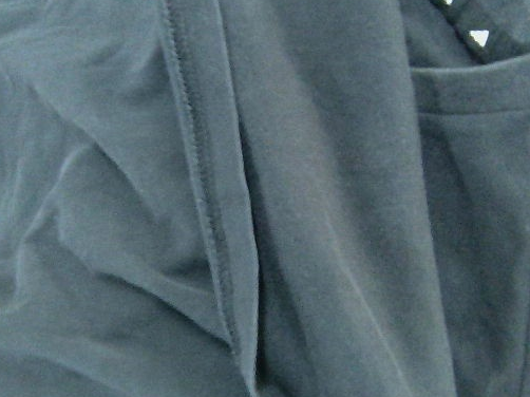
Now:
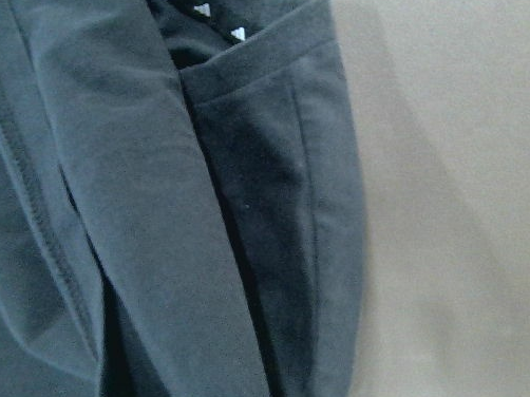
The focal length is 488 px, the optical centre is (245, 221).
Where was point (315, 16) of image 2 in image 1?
out of view
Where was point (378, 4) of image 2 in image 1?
out of view
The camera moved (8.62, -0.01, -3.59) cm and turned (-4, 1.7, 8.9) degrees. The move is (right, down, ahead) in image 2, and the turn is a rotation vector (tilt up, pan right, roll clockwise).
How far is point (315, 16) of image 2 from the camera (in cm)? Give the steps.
Same point in image 1: out of view, so can't triangulate
Depth ≈ 17.0 cm
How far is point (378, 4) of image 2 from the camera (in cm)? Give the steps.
Same point in image 1: out of view, so can't triangulate
Depth ≈ 16.9 cm
